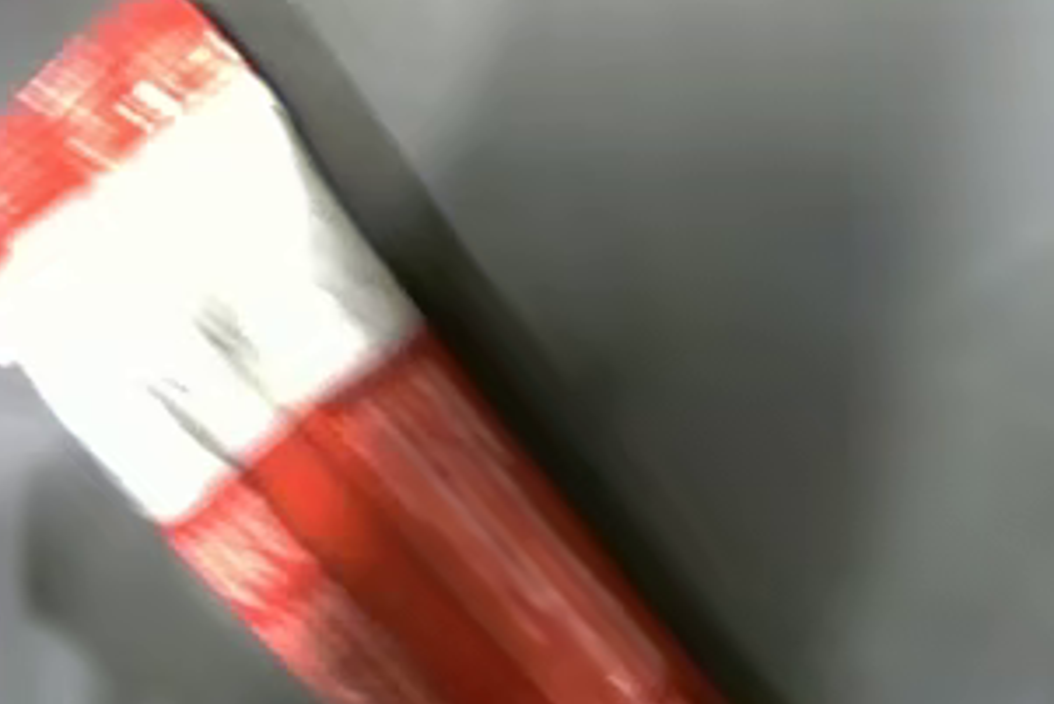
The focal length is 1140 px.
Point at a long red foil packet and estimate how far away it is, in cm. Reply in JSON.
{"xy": [183, 292], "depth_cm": 9.2}
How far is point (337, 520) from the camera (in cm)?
9.4
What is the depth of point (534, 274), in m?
0.103
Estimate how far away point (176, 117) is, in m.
0.093
